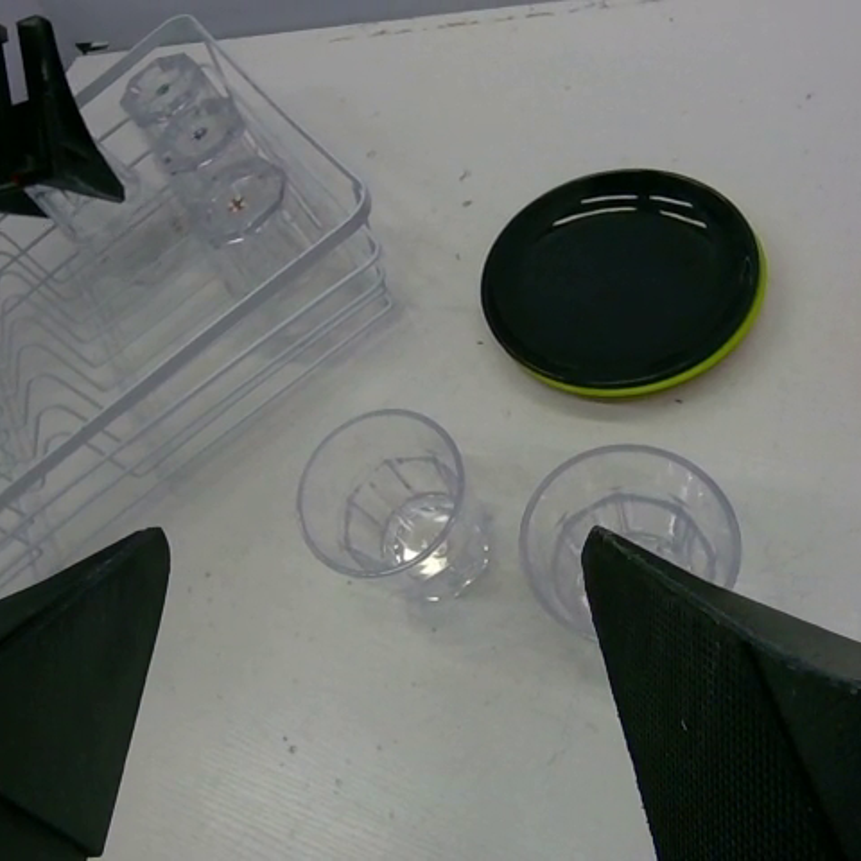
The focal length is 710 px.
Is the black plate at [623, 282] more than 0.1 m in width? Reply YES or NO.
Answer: YES
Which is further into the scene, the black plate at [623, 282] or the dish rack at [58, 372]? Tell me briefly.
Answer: I'd go with the dish rack.
